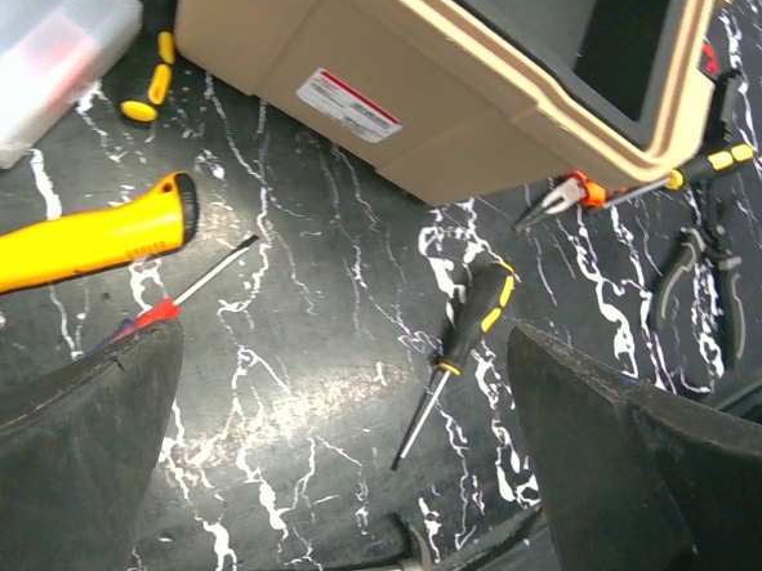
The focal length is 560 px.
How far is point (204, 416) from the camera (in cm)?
31.6
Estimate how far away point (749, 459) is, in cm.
6.1
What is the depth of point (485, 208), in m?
0.413
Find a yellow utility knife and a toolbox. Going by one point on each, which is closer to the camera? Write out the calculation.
Yellow utility knife: pixel (70, 245), depth: about 27.9 cm
Toolbox: pixel (488, 94), depth: about 22.3 cm
Depths: 22.3 < 27.9
Closer: toolbox
